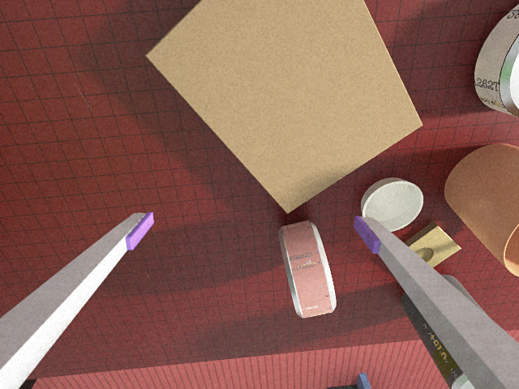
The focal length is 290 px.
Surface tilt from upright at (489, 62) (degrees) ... 0°
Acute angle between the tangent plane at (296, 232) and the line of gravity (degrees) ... 4°
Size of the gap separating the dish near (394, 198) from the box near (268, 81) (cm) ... 3.7 cm
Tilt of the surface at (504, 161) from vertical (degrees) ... 6°
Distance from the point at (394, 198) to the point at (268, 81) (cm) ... 17.5 cm
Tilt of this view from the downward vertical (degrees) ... 31°
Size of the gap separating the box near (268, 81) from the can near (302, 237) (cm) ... 1.2 cm
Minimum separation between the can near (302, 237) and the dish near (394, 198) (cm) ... 4.9 cm
